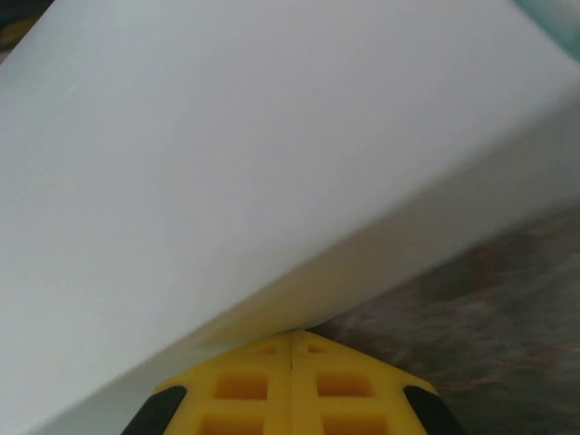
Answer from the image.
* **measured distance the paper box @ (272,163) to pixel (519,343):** 6.5 cm.
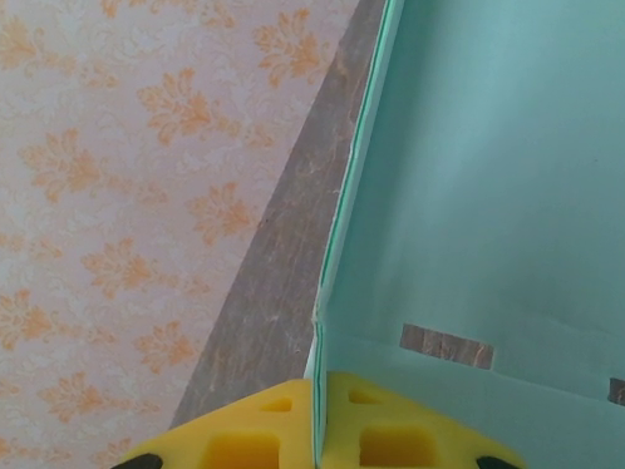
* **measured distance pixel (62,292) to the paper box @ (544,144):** 39.8 cm.
